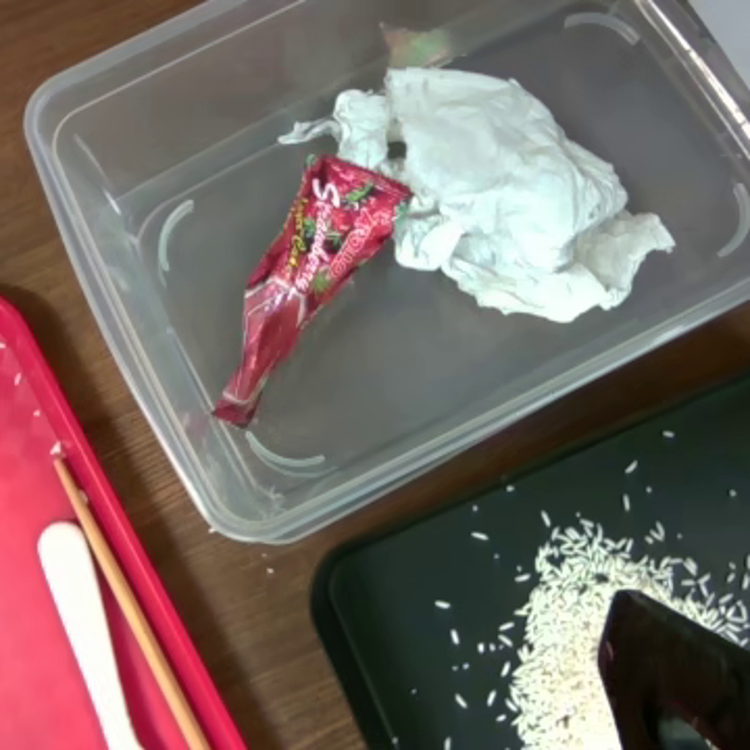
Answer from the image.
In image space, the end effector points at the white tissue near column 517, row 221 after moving up.
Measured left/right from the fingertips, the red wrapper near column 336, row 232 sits 2.6 cm to the right.
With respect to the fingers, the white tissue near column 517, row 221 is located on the right.
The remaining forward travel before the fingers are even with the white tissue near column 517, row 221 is 20.4 cm.
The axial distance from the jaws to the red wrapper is 24.5 cm.
